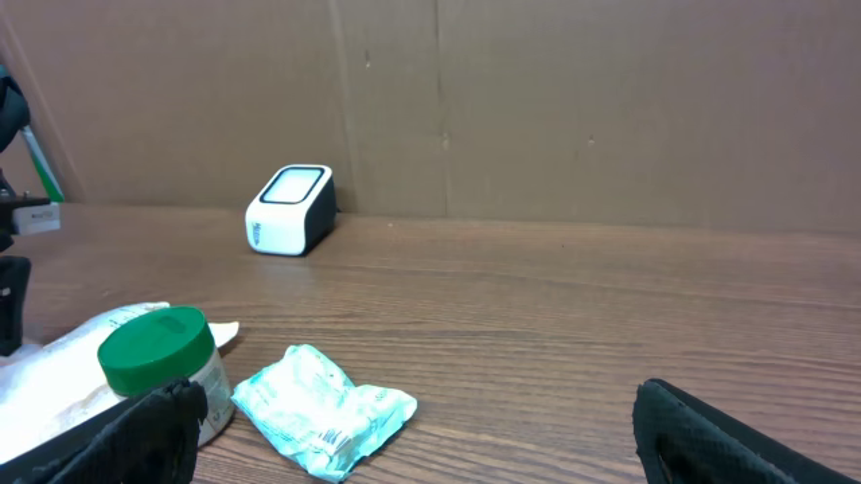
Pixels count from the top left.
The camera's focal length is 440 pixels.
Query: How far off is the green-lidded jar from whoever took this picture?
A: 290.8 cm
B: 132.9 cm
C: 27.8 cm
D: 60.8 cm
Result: C
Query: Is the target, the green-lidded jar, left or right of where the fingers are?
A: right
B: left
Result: B
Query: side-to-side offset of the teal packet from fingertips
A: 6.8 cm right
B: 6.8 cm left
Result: B
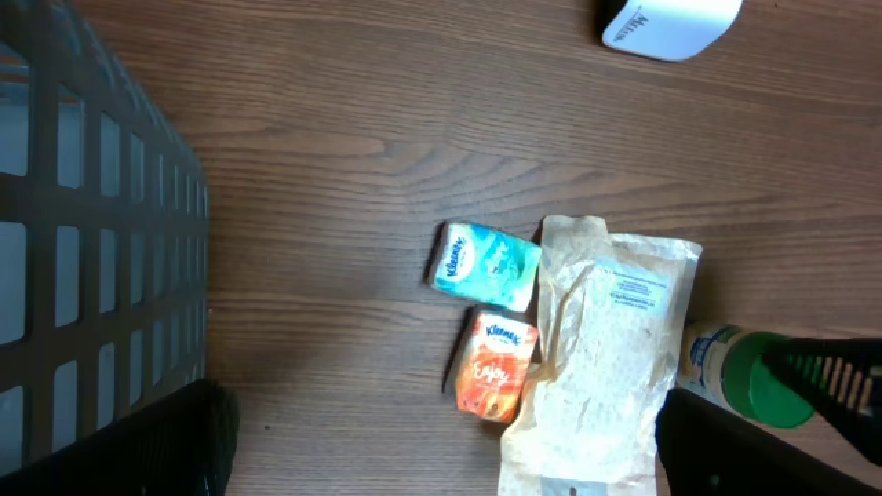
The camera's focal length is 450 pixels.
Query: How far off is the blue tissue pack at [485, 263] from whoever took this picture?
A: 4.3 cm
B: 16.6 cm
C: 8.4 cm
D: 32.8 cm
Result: D
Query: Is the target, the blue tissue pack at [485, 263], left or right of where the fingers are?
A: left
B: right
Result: B
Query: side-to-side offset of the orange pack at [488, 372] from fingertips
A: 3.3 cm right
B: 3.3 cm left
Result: A
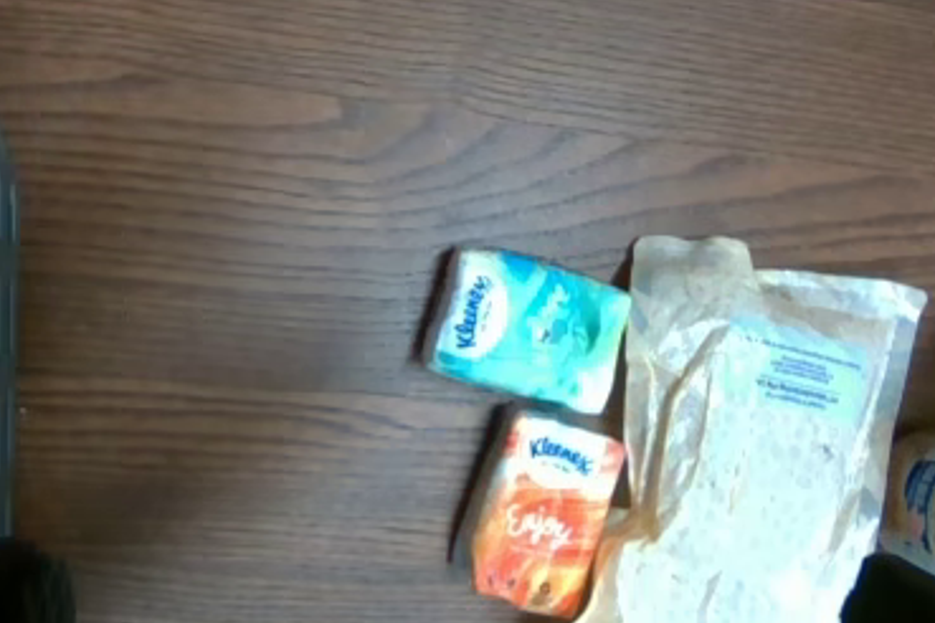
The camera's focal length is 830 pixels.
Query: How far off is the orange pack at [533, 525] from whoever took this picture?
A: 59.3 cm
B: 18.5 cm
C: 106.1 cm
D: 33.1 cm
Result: D
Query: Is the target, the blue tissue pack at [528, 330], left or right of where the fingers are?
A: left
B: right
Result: B
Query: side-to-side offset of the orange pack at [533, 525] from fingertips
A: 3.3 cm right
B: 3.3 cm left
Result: A
